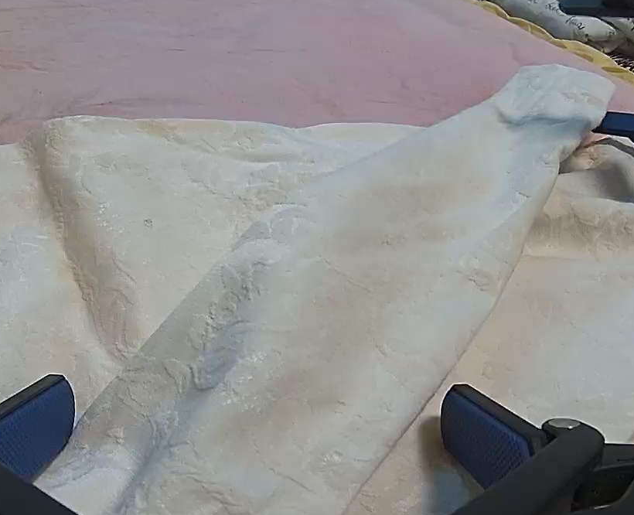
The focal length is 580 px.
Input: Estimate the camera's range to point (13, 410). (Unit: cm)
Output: about 10.3 cm
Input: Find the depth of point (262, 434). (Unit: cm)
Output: about 12.7 cm
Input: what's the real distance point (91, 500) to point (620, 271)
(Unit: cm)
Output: about 22.1 cm
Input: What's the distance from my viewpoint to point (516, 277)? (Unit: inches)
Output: about 8.4 in
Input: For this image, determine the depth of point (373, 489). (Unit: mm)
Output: about 134 mm
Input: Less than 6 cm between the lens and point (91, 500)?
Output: nope
